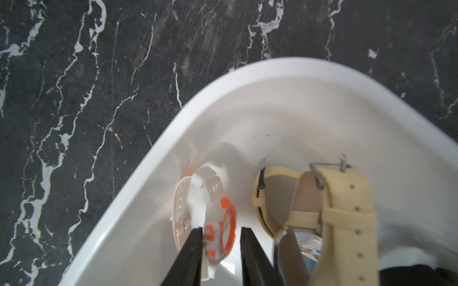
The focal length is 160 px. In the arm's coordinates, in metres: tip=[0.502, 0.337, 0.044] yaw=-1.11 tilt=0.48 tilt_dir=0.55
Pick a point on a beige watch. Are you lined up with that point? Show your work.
Beige watch: pixel (331, 209)
Spot straight below the gripper: (224, 235)
Offset right in the picture ≈ 0.041 m
Offset up in the picture ≈ 0.028 m
Picture right, in the arm's axes = (cos(yaw), sin(yaw)) = (cos(-1.11), sin(-1.11)) = (0.445, -0.896)
Picture up, in the arm's axes = (-sin(yaw), cos(yaw)) = (0.896, 0.445)
Move = offset right × picture right + offset up × picture up = 0.041 × (0.445, -0.896) + 0.028 × (0.896, 0.445) = (0.043, -0.024) m
Target = tip + move = (0.502, 0.337) + (0.043, -0.024) = (0.545, 0.313) m
Length of the move = √(0.043² + (-0.024)²) = 0.049 m
Lined up (within 0.02 m)? 0.049 ≥ 0.02, so no
